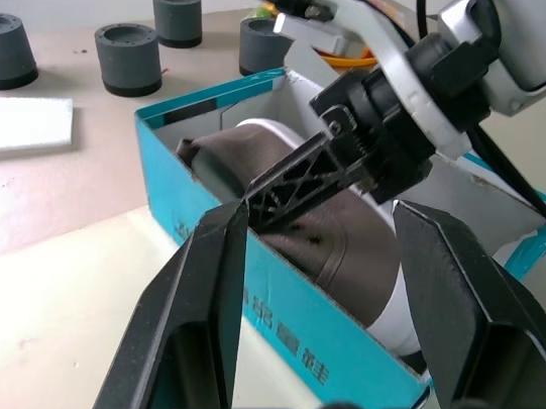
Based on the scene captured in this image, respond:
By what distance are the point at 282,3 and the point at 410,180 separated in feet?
0.318

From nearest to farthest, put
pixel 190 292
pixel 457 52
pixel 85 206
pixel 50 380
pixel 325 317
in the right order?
pixel 190 292 → pixel 457 52 → pixel 325 317 → pixel 50 380 → pixel 85 206

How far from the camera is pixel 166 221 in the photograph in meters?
0.295

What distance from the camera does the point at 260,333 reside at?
0.246 meters

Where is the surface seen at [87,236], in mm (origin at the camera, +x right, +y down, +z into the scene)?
(-136, 24, 298)

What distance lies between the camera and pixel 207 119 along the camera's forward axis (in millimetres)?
300

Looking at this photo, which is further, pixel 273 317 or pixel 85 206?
pixel 85 206

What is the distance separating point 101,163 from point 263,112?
15.4 cm

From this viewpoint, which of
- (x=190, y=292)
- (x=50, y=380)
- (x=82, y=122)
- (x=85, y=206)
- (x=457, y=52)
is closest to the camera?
(x=190, y=292)

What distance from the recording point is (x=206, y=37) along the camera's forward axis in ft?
1.921

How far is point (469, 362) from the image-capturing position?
64mm

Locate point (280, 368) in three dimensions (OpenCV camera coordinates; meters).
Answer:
(0.004, 0.095, 0.233)

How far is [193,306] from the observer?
6.3 cm

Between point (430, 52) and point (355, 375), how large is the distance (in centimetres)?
14.7

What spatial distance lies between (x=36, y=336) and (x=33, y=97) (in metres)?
0.277

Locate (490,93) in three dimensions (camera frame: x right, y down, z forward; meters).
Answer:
(0.089, -0.046, 0.157)

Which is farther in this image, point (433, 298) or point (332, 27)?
point (332, 27)

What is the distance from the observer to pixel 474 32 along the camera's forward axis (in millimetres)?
146

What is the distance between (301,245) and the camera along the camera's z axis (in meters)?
0.219

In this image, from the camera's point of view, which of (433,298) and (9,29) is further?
(9,29)

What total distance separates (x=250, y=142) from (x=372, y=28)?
4.65 inches

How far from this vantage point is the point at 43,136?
0.369 m

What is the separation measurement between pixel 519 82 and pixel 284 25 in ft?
0.339
